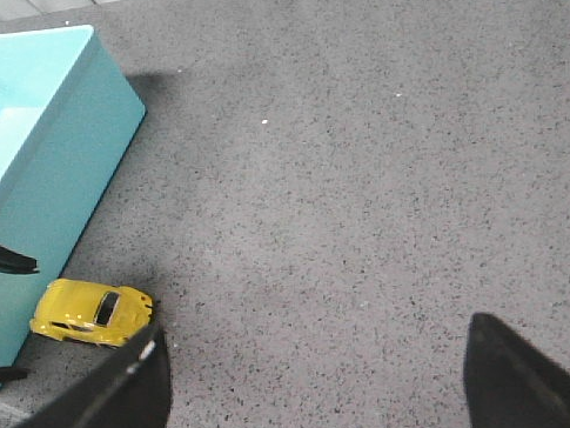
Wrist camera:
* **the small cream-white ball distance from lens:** No small cream-white ball in this image
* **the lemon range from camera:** No lemon in this image
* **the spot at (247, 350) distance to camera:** 0.41 meters
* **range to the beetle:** 0.44 meters
